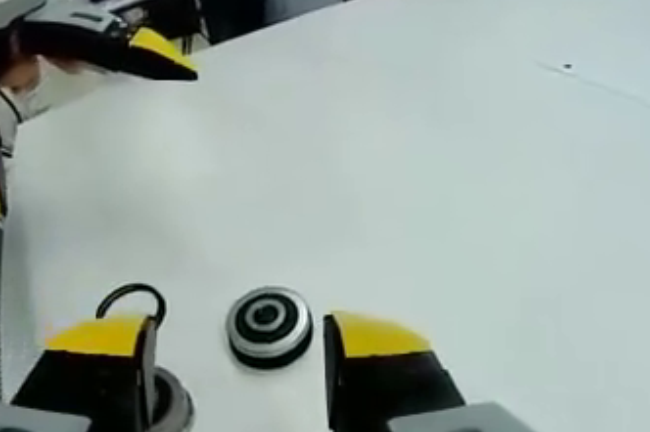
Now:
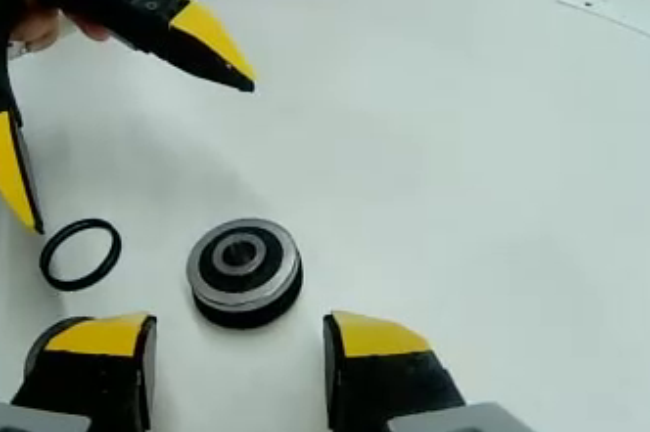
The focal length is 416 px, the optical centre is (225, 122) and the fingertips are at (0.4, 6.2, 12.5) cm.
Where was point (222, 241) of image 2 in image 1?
[252, 304]
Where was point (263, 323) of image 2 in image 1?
[283, 365]
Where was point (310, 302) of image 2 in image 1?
[318, 337]
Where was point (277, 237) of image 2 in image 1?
[294, 302]
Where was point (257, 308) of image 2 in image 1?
[280, 354]
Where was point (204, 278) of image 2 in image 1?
[238, 331]
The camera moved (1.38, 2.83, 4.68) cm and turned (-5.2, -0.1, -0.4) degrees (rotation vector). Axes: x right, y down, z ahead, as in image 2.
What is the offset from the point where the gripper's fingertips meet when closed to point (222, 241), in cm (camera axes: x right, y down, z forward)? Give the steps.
Match in image 1: (252, 304)
Lens distortion: too large to triangulate
Depth by eye ≈ 15.7 cm
Right of the camera = (x − centre x) × depth / focal length = (222 − 225) × 15.7 / 416 = -0.1 cm
Down from the camera = (y − centre y) × depth / focal length = (241 − 122) × 15.7 / 416 = 4.5 cm
Offset = (right, down, depth) − fingertips = (-0.1, 4.5, 15.7) − (0.4, 6.2, 12.5) = (-0.5, -1.7, 3.2) cm
Between the fingers? no
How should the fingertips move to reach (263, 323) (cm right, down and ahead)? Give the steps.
Match in image 1: (283, 365)
Lens distortion: too large to triangulate
Depth by eye ≈ 13.9 cm
Right of the camera ≈ 1.4 cm
Down from the camera ≈ 7.4 cm
Offset = (right, down, depth) − fingertips = (1.4, 7.4, 13.9) − (0.4, 6.2, 12.5) = (1.0, 1.2, 1.4) cm
Between the fingers? maybe
